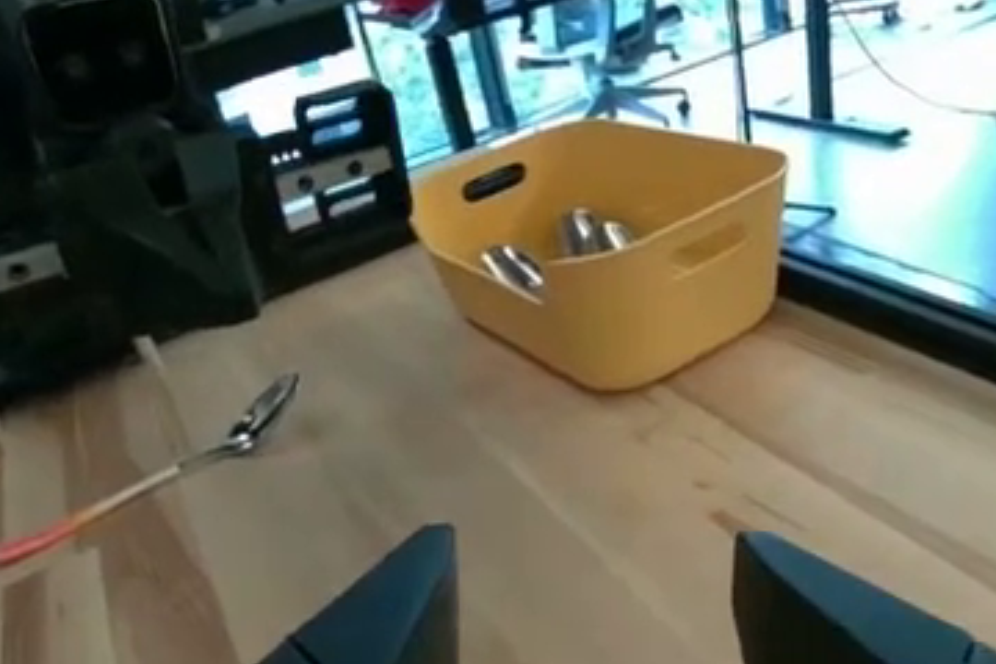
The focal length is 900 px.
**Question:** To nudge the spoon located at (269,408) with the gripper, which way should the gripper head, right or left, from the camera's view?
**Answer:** Left.

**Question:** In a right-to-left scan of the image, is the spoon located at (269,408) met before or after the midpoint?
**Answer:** After.

